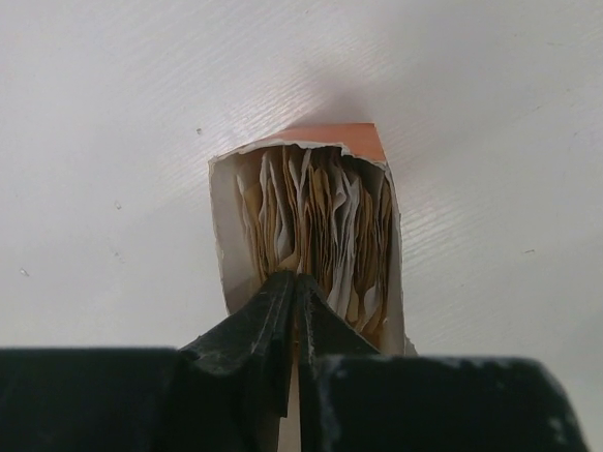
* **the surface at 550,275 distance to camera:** 10 inches
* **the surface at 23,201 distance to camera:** 11 inches
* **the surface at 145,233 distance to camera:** 11 inches
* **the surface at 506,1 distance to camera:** 8 inches
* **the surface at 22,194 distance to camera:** 11 inches
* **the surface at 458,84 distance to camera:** 9 inches
